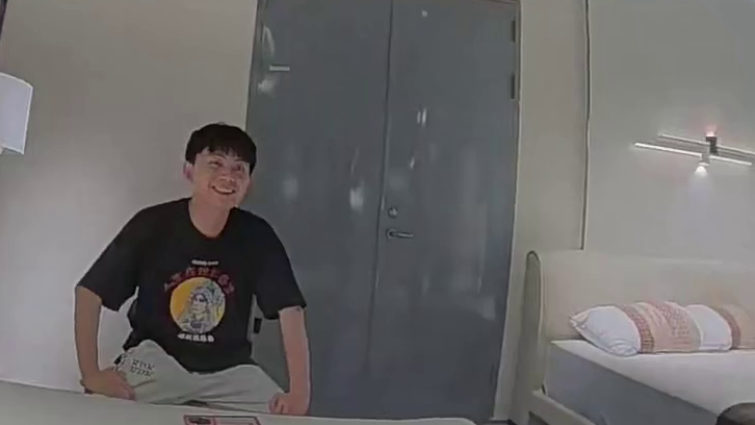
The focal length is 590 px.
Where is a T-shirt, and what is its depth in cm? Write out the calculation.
Position in the image: (189, 284)
Endpoints: (140, 341), (259, 217)
Size in the image = √((259 − 140)² + (341 − 217)²) = 172 px
Physical size ≈ 50.7 cm
Depth = focal length × physical size ÷ size in the image = 590 × 50.7 ÷ 172 = 173.9 cm
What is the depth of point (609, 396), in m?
2.089
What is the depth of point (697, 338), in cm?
238.8
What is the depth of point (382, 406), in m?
2.931
